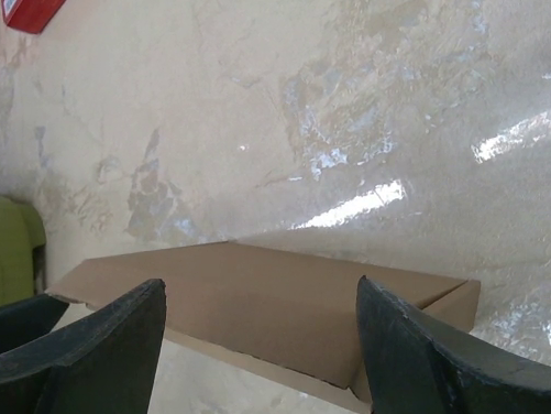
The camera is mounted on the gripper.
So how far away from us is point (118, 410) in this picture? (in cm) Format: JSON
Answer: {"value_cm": 9.8}
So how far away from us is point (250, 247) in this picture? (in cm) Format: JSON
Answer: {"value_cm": 34.7}
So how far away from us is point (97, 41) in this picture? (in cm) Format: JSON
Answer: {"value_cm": 47.5}
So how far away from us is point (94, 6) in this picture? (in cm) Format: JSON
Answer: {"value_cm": 47.4}
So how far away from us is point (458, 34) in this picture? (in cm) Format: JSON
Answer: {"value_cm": 25.3}
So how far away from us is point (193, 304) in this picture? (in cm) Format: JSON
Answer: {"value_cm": 20.1}
